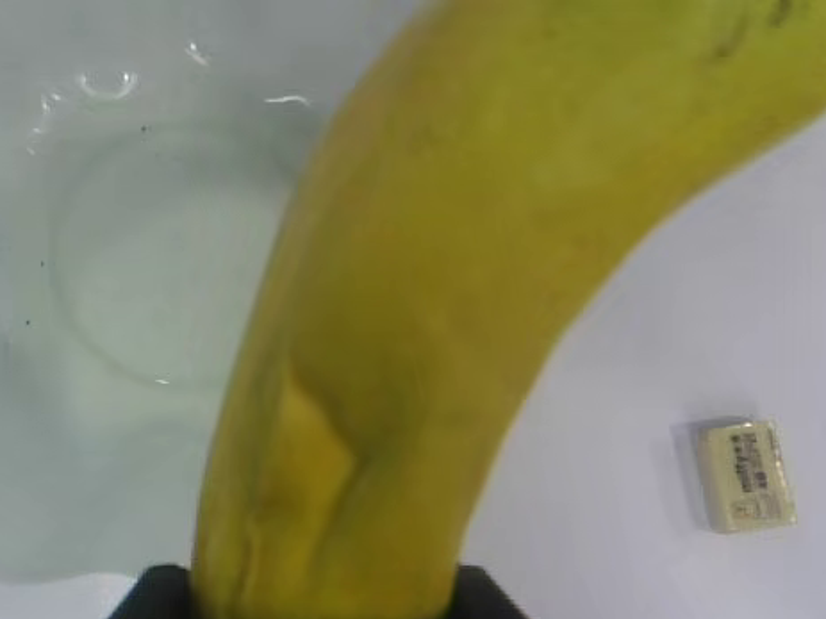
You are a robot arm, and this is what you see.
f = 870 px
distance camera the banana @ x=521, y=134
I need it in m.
About 0.086 metres.
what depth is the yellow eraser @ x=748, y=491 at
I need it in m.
Maybe 0.270 metres.
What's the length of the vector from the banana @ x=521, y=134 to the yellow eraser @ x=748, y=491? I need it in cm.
22.4 centimetres
